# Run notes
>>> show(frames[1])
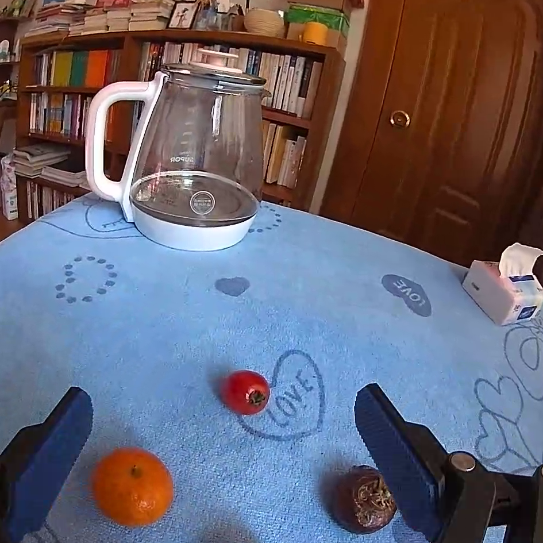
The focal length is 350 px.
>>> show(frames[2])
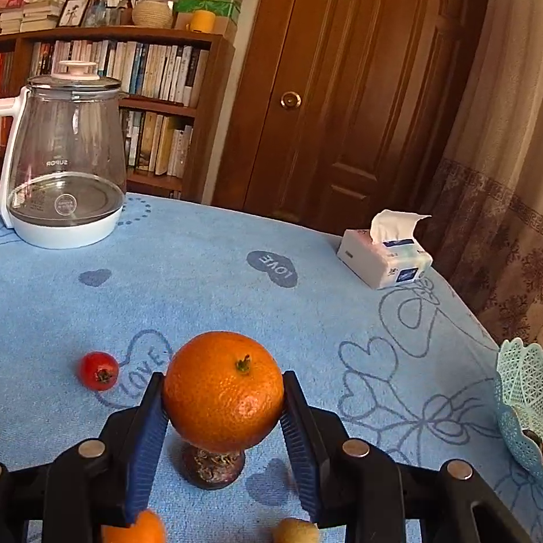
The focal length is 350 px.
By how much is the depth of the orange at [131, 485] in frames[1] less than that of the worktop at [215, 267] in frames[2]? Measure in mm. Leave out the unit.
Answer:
269
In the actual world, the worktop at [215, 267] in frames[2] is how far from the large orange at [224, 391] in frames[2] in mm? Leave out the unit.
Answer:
319
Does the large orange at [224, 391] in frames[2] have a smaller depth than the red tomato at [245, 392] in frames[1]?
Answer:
Yep.
